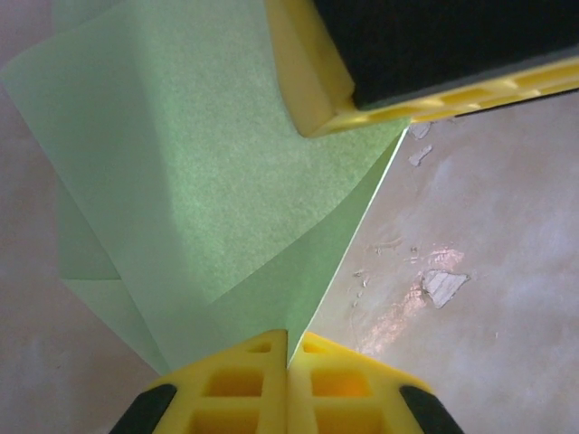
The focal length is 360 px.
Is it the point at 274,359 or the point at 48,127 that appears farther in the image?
the point at 48,127

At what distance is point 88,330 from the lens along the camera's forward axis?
11.2 cm

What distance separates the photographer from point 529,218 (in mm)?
131

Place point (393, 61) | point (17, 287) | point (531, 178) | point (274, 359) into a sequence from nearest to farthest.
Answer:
point (393, 61), point (274, 359), point (17, 287), point (531, 178)

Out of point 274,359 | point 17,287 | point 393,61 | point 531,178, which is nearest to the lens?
point 393,61

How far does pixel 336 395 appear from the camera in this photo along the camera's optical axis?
7.3 cm

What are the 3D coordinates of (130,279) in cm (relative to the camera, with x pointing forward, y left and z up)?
(11.4, 4.9, -1.9)

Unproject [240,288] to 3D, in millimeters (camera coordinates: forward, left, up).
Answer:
(116, 14, -22)

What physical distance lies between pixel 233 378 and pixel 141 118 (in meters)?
0.09

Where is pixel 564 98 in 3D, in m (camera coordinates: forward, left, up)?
(0.137, -0.109, 0.047)

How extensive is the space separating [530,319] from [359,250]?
69mm

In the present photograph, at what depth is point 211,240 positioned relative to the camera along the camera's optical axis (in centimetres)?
11.7

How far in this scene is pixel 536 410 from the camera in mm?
126

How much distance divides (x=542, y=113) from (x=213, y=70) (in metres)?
0.12

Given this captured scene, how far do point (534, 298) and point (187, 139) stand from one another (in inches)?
5.36

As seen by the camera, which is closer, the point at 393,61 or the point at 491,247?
the point at 393,61

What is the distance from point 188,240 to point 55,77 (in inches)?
2.75

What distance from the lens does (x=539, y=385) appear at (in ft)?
0.42

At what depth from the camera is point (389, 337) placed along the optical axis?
12.2 cm

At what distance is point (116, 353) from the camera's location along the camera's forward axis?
113mm

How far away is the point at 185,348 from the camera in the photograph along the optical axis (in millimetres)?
114

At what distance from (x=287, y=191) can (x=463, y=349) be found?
8.4cm

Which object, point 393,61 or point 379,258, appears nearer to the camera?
point 393,61
